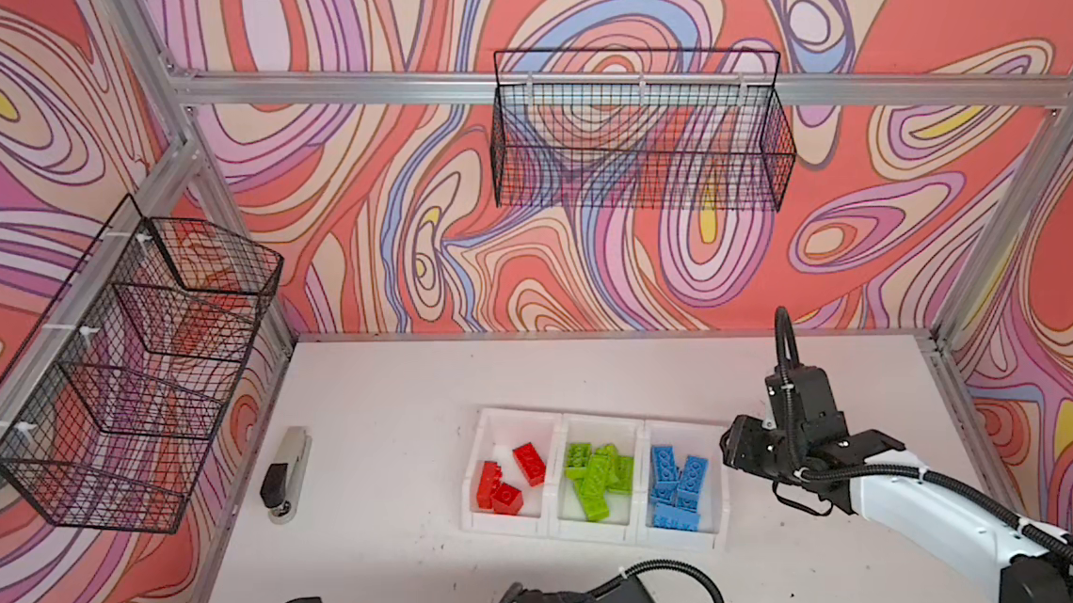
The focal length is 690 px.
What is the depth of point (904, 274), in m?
1.203
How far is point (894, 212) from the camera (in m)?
1.111
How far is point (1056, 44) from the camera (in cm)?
91.3
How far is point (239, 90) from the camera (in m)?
0.911
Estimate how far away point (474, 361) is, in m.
1.227
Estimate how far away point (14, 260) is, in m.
0.681
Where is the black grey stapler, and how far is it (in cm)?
(280, 487), 98.2 cm
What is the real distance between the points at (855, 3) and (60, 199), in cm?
96.1
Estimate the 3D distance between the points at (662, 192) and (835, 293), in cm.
38.4
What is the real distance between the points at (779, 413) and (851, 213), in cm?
52.2
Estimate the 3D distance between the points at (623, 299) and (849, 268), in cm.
39.1
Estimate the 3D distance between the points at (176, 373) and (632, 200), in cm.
70.8
